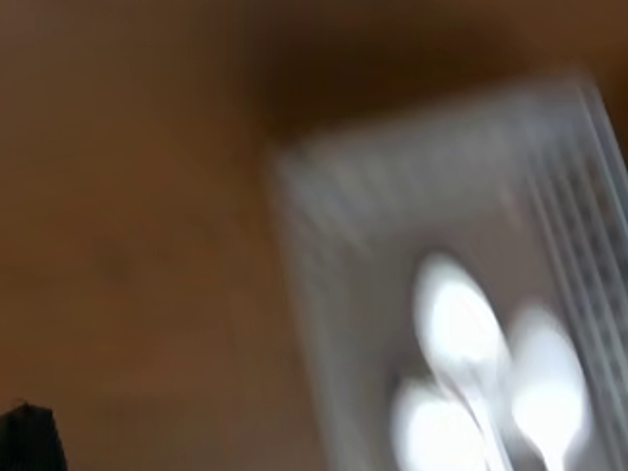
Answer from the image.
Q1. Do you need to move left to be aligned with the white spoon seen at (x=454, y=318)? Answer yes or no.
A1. No.

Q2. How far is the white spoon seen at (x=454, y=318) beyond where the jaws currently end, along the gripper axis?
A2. Roughly 0.194 meters.

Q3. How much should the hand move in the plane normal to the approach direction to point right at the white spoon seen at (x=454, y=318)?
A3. 0.055 meters to the right / 0.113 meters down.

